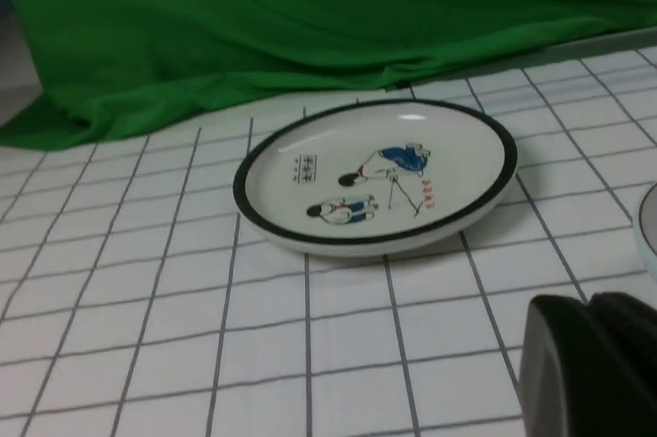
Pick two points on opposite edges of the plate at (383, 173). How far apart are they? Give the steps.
Actual span ≈ 18.2 cm
Edge pixels: (235, 199), (516, 156)
Apparent span = sqrt((516 - 235)^2 + (199 - 156)^2) = 284 px
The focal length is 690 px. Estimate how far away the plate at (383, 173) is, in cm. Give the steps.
Depth = focal length * actual span / apparent span = 690 * 18.2 / 284 = 44.2 cm
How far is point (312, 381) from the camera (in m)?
0.333
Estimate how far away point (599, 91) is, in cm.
53.4
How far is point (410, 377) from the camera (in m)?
0.325
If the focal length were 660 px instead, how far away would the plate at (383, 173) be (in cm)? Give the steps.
Depth = focal length * actual span / apparent span = 660 * 18.2 / 284 = 42.3 cm
